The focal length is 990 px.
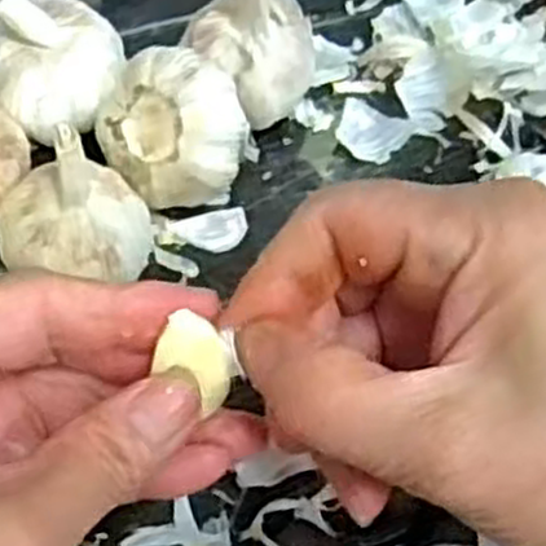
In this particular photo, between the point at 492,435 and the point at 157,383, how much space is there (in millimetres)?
73

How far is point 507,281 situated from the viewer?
0.685 feet

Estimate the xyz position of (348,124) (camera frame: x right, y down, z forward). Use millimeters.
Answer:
(30, -60, 402)

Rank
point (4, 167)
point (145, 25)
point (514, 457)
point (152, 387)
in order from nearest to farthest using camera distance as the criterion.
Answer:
1. point (514, 457)
2. point (152, 387)
3. point (4, 167)
4. point (145, 25)

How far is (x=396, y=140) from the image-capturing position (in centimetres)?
40.2

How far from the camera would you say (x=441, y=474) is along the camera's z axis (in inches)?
7.96

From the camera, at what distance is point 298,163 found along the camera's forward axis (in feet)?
1.300

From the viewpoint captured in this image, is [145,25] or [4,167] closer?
[4,167]

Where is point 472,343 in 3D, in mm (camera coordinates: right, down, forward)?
(41, 15, 212)

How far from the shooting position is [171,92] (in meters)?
0.351

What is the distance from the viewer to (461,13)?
426 mm

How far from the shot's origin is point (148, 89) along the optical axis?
13.95 inches

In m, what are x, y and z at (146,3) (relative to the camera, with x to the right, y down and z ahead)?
(-0.056, -0.119, 0.432)

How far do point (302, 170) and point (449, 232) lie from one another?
0.186m

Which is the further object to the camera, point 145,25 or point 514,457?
point 145,25

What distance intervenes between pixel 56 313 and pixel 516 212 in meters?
0.100

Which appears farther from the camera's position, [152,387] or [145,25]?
[145,25]

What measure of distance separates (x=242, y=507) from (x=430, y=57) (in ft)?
0.656

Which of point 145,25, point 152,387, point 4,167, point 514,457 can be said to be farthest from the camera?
point 145,25

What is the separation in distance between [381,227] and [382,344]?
0.121 feet

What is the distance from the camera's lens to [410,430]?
20.3 cm

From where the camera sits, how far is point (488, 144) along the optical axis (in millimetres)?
404
